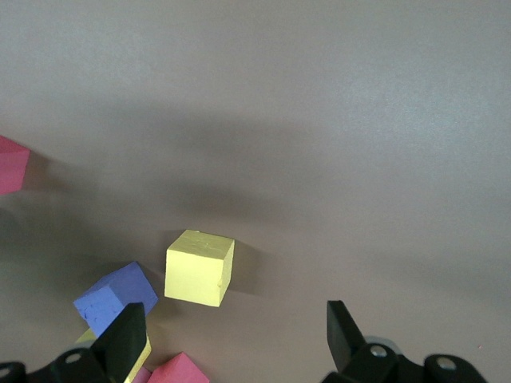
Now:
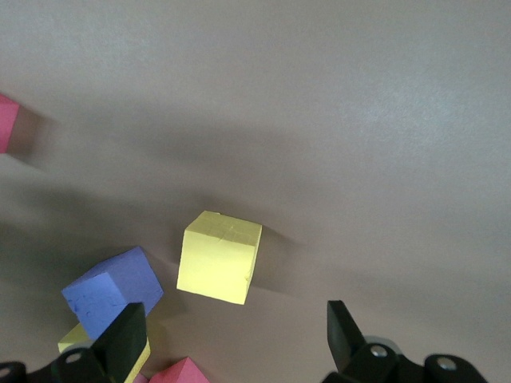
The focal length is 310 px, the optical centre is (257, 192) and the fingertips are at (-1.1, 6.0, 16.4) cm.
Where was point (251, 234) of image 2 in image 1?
[223, 249]
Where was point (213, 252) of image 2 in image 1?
[190, 266]
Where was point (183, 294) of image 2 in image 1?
[172, 299]
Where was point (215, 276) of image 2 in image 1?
[193, 285]
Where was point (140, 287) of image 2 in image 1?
[137, 296]
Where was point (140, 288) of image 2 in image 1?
[137, 296]
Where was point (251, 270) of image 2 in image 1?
[226, 278]
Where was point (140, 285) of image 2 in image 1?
[137, 294]
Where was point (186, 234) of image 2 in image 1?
[168, 252]
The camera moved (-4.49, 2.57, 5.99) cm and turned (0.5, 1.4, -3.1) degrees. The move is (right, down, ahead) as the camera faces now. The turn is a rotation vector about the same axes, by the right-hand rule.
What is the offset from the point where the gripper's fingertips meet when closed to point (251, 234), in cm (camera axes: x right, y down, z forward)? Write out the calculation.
In image 1: (223, 249)
Lens distortion: small
Corrected for the turn = (223, 249) rotated by (-0.5, -1.4, 3.1) degrees = (212, 250)
Shift in x = 212 - 251 = -39 px
Pixels from centre = 212 - 257 = -45 px
Depth = (focal length * move right - pixels from centre * move ahead) / shift = (310 * (-4.49) - (-45) * 5.99) / (-39) = (-1391.9 - (-269.55)) / (-39) = -1122.35 / (-39) = 28.8 cm
Right of the camera = (x - centre x) * depth / focal length = (251 - 257) * 28.8 / 310 = -0.6 cm
Down from the camera = (y - centre y) * depth / focal length = (234 - 192) * 28.8 / 310 = 3.9 cm
From the fingertips = (right, down, depth) - fingertips = (-0.6, 3.9, 28.8) - (-1.1, 6.0, 16.4) = (0.5, -2.1, 12.4) cm
Between the fingers? no
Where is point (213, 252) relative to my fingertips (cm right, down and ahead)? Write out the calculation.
In image 1: (190, 266)
Lens distortion: small
Corrected for the turn = (190, 266) rotated by (-0.5, -1.4, 3.1) degrees = (178, 265)
Shift in x = 178 - 213 = -35 px
Pixels from centre = 178 - 257 = -79 px
Depth = (focal length * move right - pixels from centre * move ahead) / shift = (310 * (-4.49) - (-79) * 5.99) / (-35) = (-1391.9 - (-473.21)) / (-35) = -918.69 / (-35) = 26.2 cm
Right of the camera = (x - centre x) * depth / focal length = (213 - 257) * 26.2 / 310 = -3.7 cm
Down from the camera = (y - centre y) * depth / focal length = (252 - 192) * 26.2 / 310 = 5.1 cm
From the fingertips = (right, down, depth) - fingertips = (-3.7, 5.1, 26.2) - (-1.1, 6.0, 16.4) = (-2.6, -0.9, 9.8) cm
Between the fingers? no
